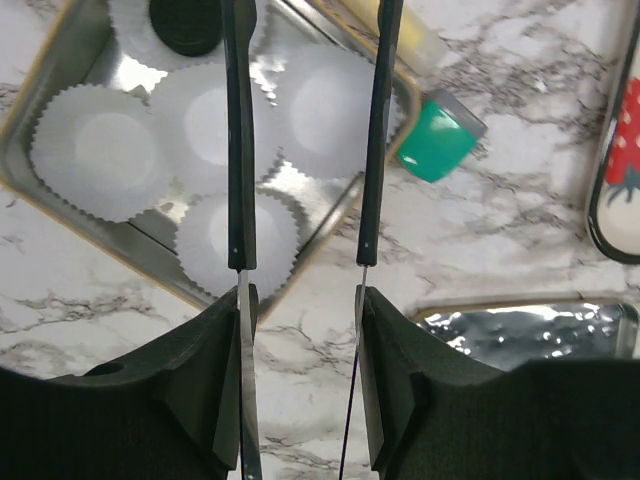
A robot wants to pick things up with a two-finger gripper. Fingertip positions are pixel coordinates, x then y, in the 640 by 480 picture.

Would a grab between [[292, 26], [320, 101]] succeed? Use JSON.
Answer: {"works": true}

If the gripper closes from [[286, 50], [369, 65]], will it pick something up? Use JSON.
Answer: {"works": false, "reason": "slips"}

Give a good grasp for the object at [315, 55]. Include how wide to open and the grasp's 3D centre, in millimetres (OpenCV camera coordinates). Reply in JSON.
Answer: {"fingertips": [[297, 36], [318, 90]], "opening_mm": 35, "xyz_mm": [-10, -117, 252]}

